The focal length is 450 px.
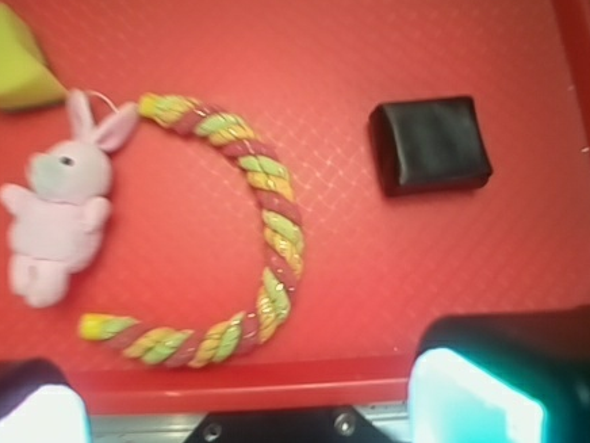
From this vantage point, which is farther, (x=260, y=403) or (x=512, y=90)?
(x=512, y=90)

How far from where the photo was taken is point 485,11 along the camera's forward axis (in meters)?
0.248

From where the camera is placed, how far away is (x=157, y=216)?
0.223 metres

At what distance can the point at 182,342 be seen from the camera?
198mm

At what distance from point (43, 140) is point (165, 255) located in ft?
0.309

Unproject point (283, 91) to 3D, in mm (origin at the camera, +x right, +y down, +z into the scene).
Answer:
(-6, -69, 237)

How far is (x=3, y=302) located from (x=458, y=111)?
9.65 inches

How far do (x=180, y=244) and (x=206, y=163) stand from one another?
1.73 inches

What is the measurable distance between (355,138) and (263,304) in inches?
3.83

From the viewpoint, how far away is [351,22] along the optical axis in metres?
0.245

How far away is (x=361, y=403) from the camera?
0.636 ft

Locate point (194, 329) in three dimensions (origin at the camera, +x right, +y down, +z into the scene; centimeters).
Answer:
(-4.9, 5.3, 21.4)

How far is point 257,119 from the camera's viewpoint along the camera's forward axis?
9.21 inches

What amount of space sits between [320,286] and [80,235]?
0.381 feet

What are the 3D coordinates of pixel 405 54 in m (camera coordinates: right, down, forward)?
(0.059, -0.089, 0.243)

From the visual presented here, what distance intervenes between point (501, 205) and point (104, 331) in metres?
0.203

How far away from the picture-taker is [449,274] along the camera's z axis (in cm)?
22.3

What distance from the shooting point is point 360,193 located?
0.752ft

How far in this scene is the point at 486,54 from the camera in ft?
0.801

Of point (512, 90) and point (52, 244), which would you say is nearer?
point (52, 244)
